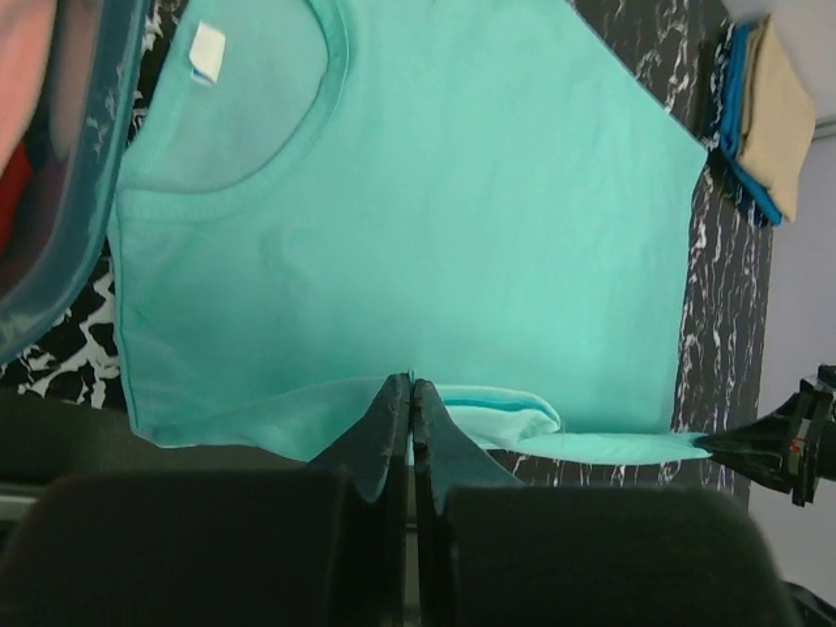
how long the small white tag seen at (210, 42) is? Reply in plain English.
It's about 3.1 cm long.
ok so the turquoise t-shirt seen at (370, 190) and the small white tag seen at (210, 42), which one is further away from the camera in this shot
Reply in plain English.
It would be the turquoise t-shirt.
